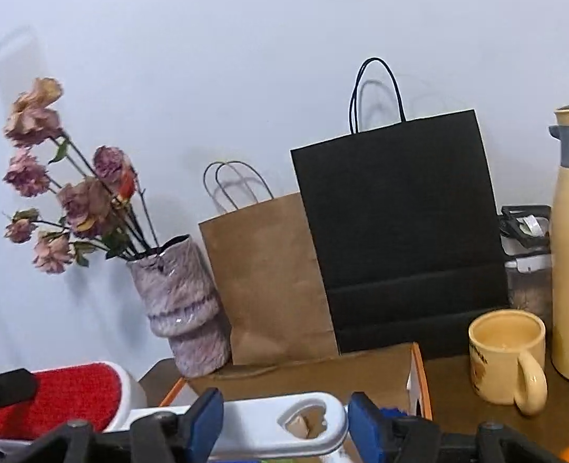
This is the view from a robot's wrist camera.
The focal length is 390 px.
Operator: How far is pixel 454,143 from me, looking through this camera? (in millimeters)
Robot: 444 mm.
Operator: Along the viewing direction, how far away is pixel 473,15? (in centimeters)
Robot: 47.9 cm.
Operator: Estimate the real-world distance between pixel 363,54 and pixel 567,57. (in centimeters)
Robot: They're about 32.3 cm apart.
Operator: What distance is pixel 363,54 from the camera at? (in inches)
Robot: I'd say 21.6 in.
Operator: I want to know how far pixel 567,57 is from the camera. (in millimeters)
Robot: Estimated at 442 mm.
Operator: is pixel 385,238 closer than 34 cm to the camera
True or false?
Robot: false
